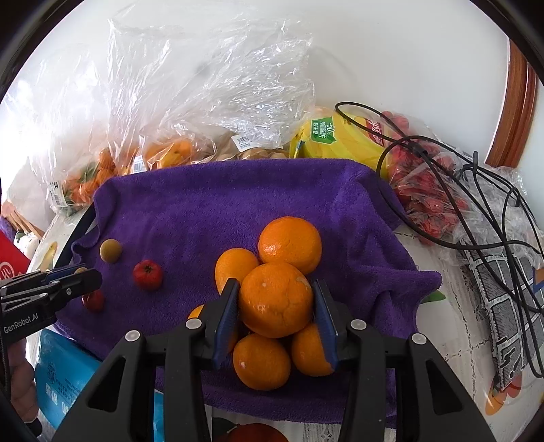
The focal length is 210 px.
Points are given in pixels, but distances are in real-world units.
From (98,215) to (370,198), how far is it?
12.18 inches

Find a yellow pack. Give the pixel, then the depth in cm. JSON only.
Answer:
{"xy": [337, 136], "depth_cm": 20.7}

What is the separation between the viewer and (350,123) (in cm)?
21.7

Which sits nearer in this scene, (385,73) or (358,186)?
(358,186)

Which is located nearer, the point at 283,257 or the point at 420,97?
the point at 283,257

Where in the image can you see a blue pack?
(65, 377)

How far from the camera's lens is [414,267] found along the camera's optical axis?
0.399ft

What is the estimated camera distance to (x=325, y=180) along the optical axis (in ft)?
0.65

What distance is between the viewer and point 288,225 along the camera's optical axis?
137 mm

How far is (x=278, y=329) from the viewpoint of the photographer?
95 mm

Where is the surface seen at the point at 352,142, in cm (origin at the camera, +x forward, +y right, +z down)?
(20.3, 8.3, -9.6)

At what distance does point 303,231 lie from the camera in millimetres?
134

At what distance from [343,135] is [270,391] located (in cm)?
24.3

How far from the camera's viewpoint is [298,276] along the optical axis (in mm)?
107

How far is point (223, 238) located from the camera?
18.4 centimetres

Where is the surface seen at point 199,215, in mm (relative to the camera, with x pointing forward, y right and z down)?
(207, -79, -17)

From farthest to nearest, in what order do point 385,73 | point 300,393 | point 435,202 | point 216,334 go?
point 385,73, point 435,202, point 300,393, point 216,334

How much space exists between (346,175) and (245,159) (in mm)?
102

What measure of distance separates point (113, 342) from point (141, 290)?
0.06 meters
